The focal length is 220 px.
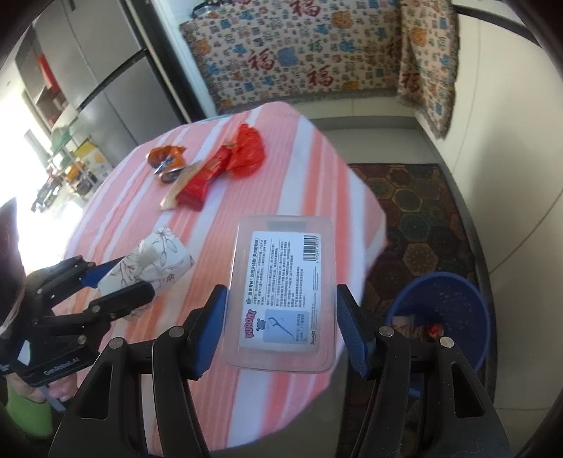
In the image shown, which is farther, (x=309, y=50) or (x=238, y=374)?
(x=309, y=50)

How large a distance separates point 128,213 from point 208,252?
0.700 ft

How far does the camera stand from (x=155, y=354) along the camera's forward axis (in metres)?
0.062

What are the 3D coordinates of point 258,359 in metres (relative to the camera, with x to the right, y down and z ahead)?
(-0.012, 0.073, 0.109)

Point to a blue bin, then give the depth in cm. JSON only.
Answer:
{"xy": [447, 316], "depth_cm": 38.1}

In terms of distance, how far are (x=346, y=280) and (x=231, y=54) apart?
100.3 cm

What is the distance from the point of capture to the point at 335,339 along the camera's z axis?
0.368 ft

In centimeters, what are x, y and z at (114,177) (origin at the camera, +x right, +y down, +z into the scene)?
(-42.4, -14.4, 42.1)

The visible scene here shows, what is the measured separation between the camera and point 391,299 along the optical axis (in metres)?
0.558

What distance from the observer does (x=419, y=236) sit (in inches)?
24.85

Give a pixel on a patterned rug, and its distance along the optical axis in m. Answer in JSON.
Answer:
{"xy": [415, 211], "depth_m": 0.685}

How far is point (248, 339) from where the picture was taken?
114 mm

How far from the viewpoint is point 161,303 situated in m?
0.200

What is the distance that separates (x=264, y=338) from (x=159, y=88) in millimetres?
1179

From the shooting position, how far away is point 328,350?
10.9 centimetres

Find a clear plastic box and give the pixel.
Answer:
(281, 300)

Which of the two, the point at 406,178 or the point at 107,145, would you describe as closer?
the point at 406,178

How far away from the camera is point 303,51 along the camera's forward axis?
2.162ft

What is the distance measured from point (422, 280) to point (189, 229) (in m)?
0.399

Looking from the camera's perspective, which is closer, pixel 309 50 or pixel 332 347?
pixel 332 347
